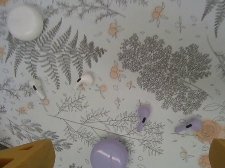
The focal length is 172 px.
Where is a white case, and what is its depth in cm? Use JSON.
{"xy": [26, 22], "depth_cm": 23.6}
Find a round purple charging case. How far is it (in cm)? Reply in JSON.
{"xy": [109, 158], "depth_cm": 21.5}
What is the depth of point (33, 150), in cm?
7.8
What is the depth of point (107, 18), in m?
0.236
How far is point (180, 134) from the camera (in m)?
0.221
